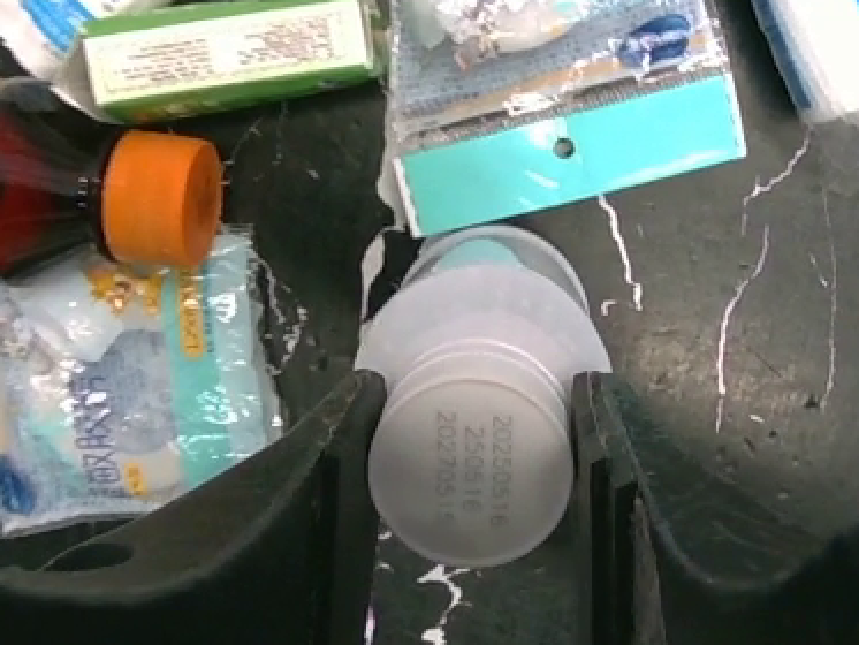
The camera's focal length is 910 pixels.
<question>A gripper sweeps horizontally across the image from the right edge to the left edge. Which does it pass first, the brown bottle seen at (x=1, y=164) or the small white bottle seen at (x=473, y=429)?</question>
<answer>the small white bottle</answer>
<question>For a viewer looking at a mirror reflection of this photo, which item sits on the right-hand side, the brown bottle seen at (x=1, y=164) or the small white bottle seen at (x=473, y=429)?</question>
<answer>the brown bottle</answer>
<question>To drag the green box seen at (x=231, y=54) toward the centre of the photo, which way should it be pulled, left or right?</question>
<answer>right</answer>
